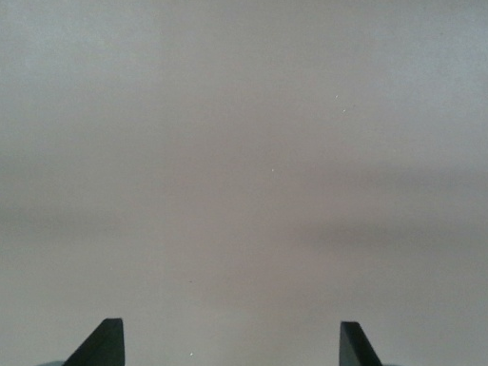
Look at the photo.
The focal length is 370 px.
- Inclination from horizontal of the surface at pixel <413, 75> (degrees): 0
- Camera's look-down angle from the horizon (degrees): 75
